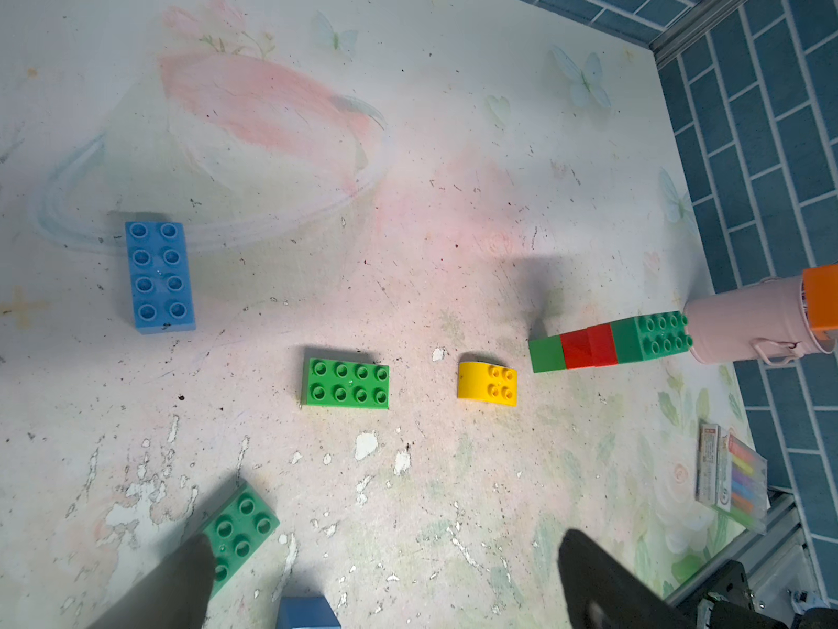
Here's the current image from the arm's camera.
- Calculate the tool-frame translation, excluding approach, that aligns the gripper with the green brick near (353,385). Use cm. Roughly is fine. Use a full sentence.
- To center the green brick near (353,385) on the tool axis, the gripper moves 2 cm to the left and 6 cm down.
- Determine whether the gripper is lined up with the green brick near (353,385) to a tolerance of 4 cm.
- Nope.
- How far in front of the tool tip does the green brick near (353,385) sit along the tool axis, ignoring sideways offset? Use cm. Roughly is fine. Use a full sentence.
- Along the tool axis, the green brick near (353,385) sits beyond the tool tip by 15 cm.
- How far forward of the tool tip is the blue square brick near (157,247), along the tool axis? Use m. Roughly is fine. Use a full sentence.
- The forward offset of the blue square brick near (157,247) from the gripper's fingertips along the tool axis is 0.16 m.
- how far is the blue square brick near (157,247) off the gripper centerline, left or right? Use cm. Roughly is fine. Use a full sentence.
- Relative to the jaws, the side-to-side position of the blue square brick near (157,247) is 14 cm to the left.
